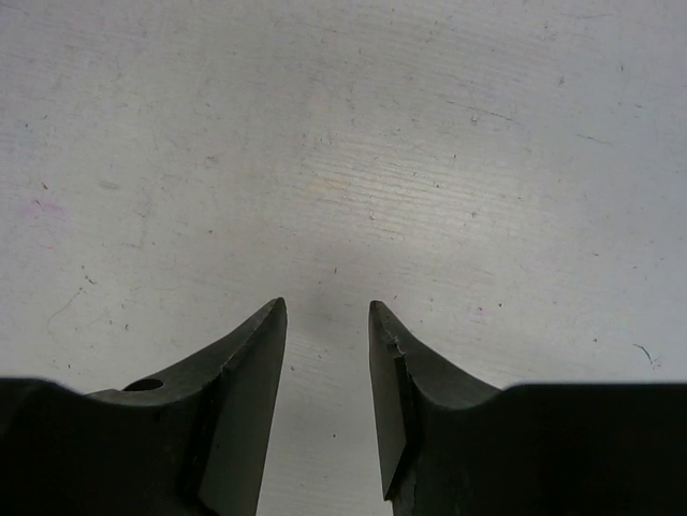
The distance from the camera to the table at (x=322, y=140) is 0.22 m.
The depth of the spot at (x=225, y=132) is 0.22 m.
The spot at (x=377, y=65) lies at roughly 0.22 m from the camera.
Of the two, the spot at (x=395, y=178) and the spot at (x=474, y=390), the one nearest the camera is the spot at (x=474, y=390).
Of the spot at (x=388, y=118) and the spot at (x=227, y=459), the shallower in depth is the spot at (x=227, y=459).
